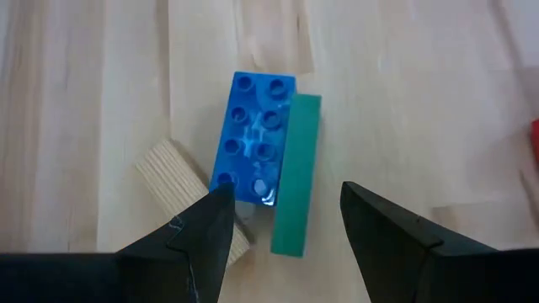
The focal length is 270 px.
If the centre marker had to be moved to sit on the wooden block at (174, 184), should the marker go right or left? left
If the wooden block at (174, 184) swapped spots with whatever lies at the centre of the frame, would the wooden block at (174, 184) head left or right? right
